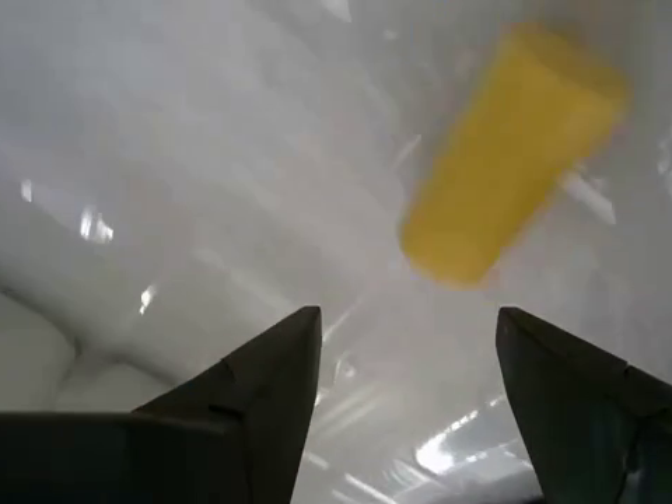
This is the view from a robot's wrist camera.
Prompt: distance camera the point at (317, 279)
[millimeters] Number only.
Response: 181

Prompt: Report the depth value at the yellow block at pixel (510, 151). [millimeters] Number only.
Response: 103

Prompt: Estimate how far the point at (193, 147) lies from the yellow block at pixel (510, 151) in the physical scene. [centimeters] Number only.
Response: 10.6

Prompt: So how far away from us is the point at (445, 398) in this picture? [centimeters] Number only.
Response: 20.4

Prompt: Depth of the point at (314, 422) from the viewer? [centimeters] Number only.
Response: 8.3

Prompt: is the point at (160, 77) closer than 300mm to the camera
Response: yep

